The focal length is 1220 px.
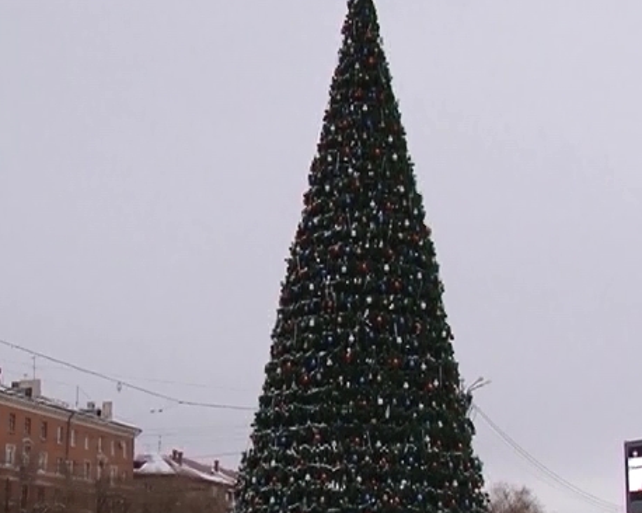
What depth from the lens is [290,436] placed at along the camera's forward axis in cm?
2389

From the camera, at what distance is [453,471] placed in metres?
24.1

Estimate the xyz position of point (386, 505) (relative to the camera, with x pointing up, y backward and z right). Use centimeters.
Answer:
(-475, -2313, 125)

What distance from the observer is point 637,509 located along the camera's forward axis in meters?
68.9

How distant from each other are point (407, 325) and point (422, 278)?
120cm

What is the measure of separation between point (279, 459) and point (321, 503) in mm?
1314

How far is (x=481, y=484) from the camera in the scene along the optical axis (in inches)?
982

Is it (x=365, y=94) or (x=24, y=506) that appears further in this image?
(x=24, y=506)

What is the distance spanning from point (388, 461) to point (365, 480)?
1.89 feet

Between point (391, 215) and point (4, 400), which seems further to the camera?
point (4, 400)

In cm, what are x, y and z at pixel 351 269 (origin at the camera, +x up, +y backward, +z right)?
(-27, -2449, 60)

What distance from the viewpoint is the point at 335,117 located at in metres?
25.8

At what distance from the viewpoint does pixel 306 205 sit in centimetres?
2539

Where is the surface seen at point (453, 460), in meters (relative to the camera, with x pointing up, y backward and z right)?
(-4.06, -24.23, 2.64)

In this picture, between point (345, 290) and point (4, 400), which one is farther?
point (4, 400)

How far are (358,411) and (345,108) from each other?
21.4 feet

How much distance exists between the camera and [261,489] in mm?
24067

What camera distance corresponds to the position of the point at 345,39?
87.1ft

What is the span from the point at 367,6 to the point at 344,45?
1.10m

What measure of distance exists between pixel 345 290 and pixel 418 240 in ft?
6.47

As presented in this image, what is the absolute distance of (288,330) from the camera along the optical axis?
24.8m
